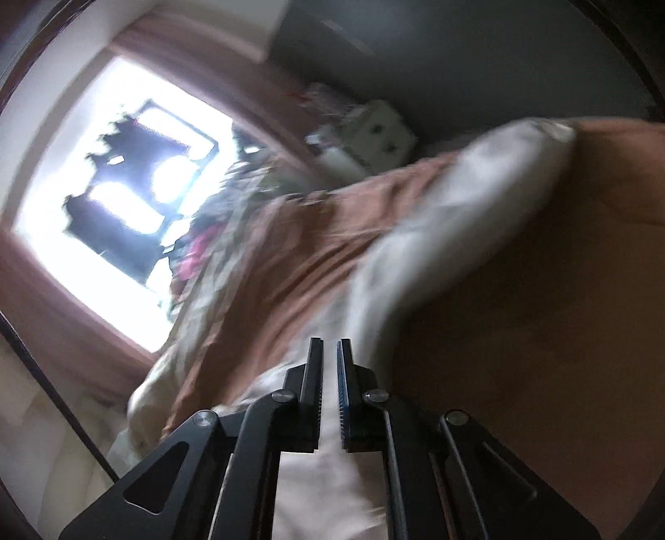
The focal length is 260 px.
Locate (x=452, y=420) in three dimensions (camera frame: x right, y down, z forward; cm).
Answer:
(3.7, 4.3, 6.3)

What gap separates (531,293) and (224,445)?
0.183 metres

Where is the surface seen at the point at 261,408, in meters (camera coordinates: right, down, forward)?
(-0.021, 0.039, 0.070)

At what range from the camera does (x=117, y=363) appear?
3.634 ft

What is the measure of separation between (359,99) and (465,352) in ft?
4.819

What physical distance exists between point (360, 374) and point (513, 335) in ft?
0.353

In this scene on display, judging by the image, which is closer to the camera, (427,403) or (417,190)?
(427,403)

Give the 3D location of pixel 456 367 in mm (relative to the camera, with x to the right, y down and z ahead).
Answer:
(85, 59, 151)

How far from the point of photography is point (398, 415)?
0.221 ft

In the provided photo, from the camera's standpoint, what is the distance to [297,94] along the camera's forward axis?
3.737ft

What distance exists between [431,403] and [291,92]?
1.512 meters

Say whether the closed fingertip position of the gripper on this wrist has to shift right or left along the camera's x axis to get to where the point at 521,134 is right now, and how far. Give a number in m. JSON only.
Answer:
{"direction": "right", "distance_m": 0.197}

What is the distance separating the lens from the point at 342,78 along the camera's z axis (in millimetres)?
1133

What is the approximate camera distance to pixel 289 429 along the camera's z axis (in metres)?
0.070

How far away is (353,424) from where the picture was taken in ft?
0.236

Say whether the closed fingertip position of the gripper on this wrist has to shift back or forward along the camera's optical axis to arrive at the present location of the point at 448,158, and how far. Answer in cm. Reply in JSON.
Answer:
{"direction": "forward", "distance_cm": 16.1}

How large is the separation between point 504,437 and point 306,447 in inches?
4.34

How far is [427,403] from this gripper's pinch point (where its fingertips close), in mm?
84

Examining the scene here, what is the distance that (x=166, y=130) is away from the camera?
4.375 feet

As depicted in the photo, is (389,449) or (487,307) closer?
(389,449)

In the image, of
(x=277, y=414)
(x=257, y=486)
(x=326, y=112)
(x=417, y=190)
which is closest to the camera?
(x=257, y=486)

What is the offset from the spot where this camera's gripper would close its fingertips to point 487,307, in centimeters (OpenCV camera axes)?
(11.0, -1.7, 2.7)

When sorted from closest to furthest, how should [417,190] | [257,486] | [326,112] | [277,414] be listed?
1. [257,486]
2. [277,414]
3. [417,190]
4. [326,112]

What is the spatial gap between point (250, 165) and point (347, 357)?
162.7 cm

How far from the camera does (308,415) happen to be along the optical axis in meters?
0.075

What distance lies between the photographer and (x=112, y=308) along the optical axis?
111.5 centimetres

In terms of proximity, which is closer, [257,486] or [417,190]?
[257,486]
